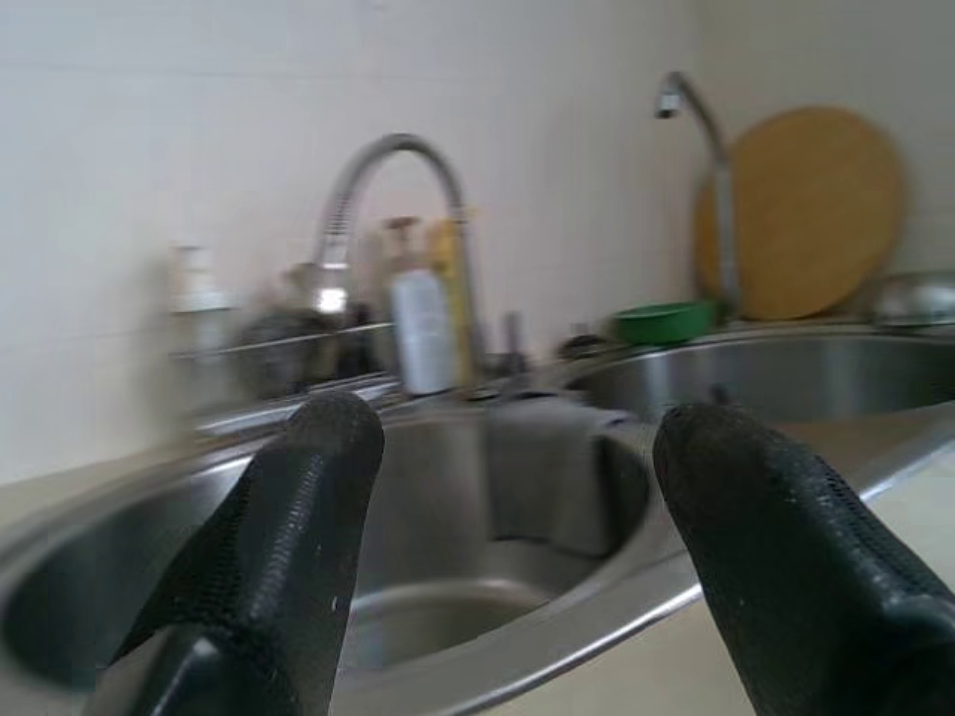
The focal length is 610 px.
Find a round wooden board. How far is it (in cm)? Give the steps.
Pixel: (806, 209)
Edges: (815, 106), (825, 311)
Size in pixels = √((825 − 815)² + (311 − 106)²) = 205 px
Actual size ≈ 29.3 cm
Depth = focal length × actual size / size in pixels = 610 × 29.3 / 205 = 87.2 cm
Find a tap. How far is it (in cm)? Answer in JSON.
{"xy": [403, 143], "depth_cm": 51.0}
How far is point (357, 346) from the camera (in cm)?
60.8
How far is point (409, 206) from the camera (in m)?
0.703
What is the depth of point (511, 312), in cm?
78.2
